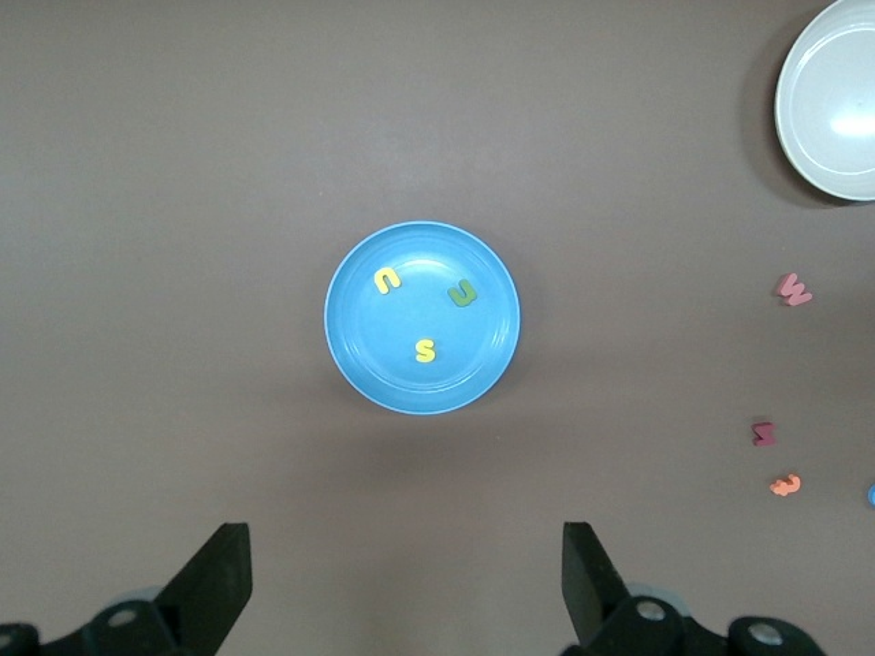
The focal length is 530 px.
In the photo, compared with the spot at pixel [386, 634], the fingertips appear higher.
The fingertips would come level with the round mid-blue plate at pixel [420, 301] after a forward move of 39 cm.
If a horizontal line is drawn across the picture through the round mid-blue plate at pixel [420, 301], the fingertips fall below it.
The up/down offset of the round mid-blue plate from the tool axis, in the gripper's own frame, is 6 cm up.
